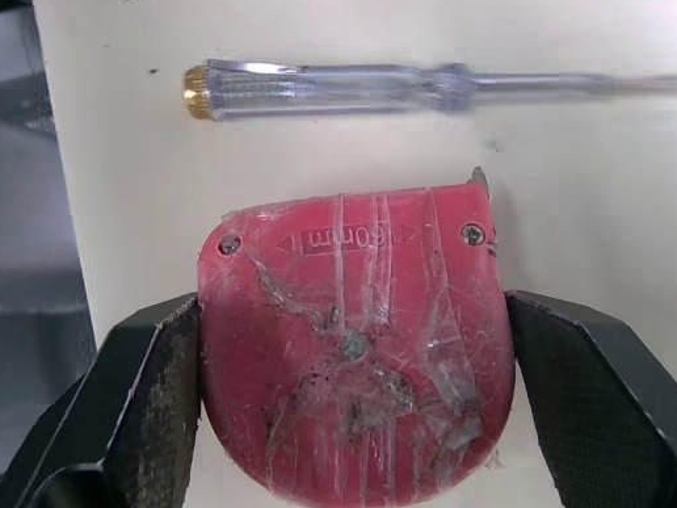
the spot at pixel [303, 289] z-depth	8.9 centimeters
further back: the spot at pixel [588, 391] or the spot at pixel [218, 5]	The spot at pixel [218, 5]
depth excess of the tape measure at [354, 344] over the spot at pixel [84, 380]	2.4 centimeters
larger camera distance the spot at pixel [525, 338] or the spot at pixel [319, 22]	The spot at pixel [319, 22]
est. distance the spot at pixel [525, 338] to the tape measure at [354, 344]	3.2 centimeters
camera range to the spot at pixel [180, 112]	13.0 centimeters
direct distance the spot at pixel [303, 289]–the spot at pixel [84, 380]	3.9 centimeters
